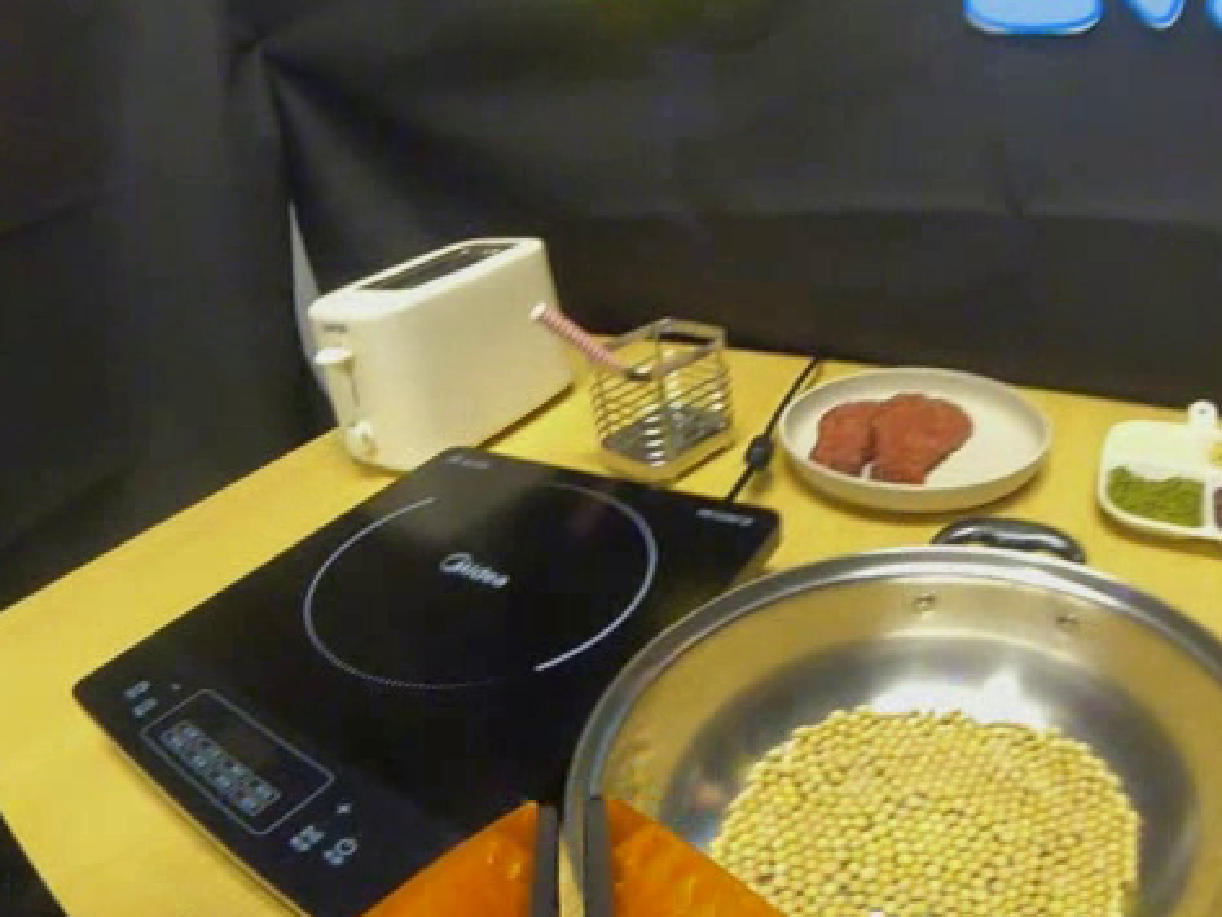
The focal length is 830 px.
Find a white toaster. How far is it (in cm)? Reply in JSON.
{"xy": [438, 361], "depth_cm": 65.9}
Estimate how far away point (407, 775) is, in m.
0.32
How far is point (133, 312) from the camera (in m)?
1.08
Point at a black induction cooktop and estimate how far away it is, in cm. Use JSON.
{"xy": [348, 711], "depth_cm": 36.4}
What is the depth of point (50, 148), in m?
0.98
